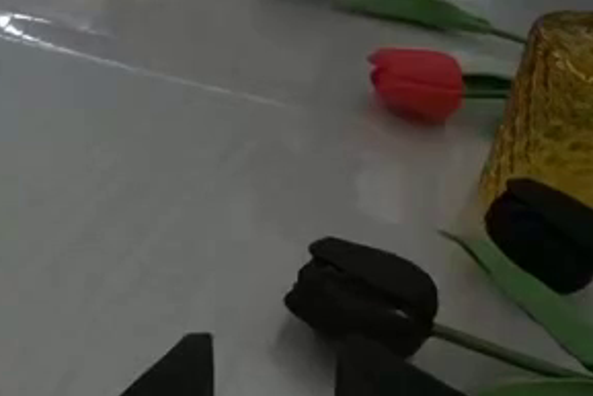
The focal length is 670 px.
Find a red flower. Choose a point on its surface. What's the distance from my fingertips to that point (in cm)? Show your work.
Where the fingertips would meet: at (281, 371), depth: about 11.0 cm
Red flower: at (417, 83), depth: about 32.6 cm
Forward = object depth - fingertip depth = 32.6 - 11.0 = 21.6 cm
Right of the fingertips: about 8.7 cm
Down from the fingertips: about -10.4 cm
Total distance = sqrt(forward^2 + right^2 + down^2) = sqrt(21.6^2 + 8.7^2 + (-10.4)^2) = 25.5 cm
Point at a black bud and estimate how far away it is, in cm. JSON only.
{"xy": [550, 234], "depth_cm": 23.2}
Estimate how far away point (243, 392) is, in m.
0.206
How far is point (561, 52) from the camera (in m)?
0.242
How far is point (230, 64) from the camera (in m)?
0.359
